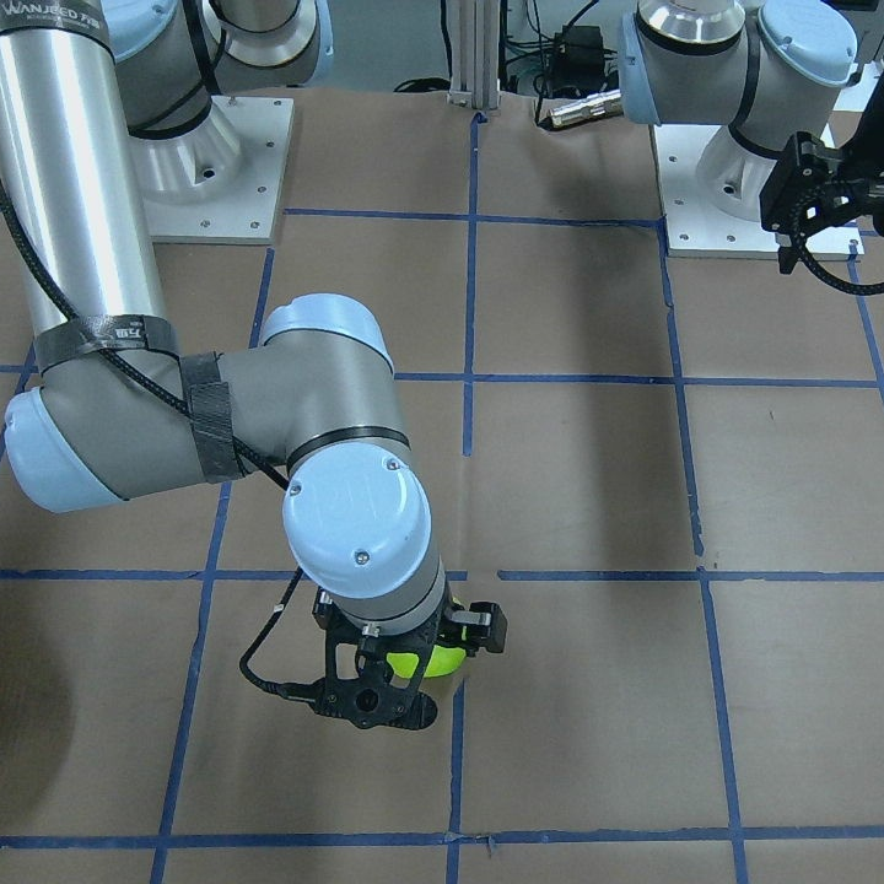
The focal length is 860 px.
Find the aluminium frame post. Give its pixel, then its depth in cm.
(474, 25), 108.9 cm
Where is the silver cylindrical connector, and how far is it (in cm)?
(594, 106), 117.3 cm
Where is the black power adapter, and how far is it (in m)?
(580, 49), 2.229 m
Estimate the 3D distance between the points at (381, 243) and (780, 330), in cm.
50.0
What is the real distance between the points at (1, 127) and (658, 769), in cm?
69.4
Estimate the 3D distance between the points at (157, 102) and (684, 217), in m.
0.633
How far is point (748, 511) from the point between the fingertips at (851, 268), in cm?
37.0
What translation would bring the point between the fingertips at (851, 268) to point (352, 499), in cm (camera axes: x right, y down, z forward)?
-31.3, 15.0, -12.8
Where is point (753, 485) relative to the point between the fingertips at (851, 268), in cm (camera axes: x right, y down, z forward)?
1.9, 16.3, 33.6
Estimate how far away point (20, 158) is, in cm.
50.0
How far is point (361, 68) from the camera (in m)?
2.273
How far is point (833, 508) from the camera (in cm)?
90.9
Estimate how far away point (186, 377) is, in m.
0.503
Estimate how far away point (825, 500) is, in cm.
91.5
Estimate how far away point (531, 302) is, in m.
1.032
